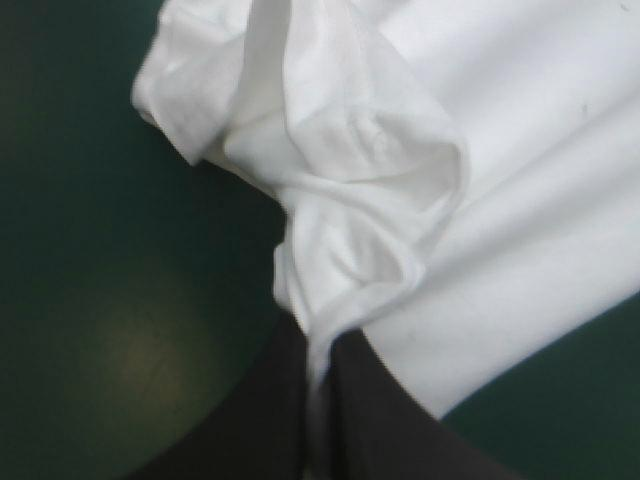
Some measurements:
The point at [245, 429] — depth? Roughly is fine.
About 7 cm.

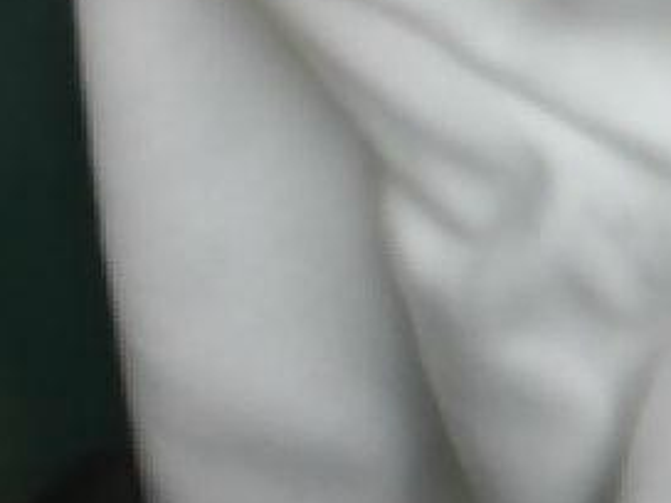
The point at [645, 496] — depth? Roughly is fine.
About 10 cm.

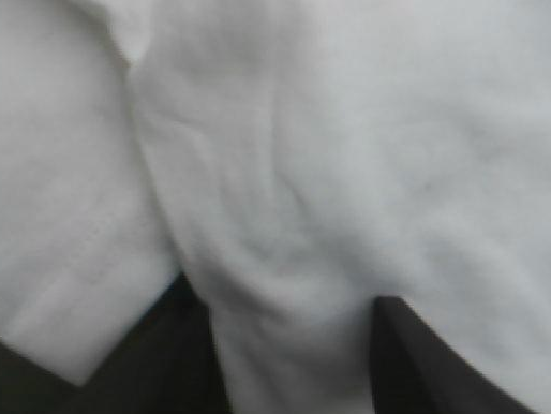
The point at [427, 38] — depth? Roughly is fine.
About 11 cm.

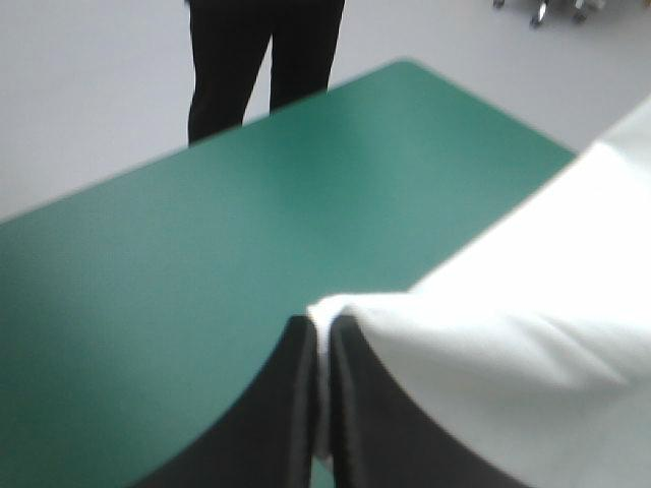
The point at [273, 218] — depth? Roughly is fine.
About 70 cm.

